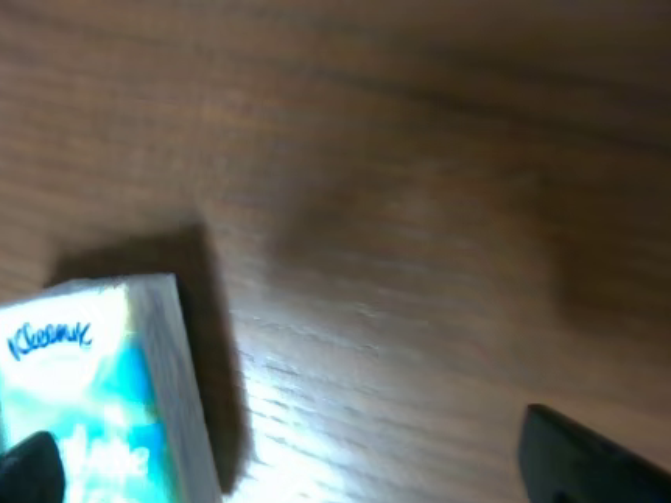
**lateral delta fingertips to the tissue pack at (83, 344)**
left 4.9 centimetres

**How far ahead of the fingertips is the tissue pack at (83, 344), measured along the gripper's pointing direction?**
roughly 3.9 centimetres

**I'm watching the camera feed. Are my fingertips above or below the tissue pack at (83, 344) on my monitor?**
below

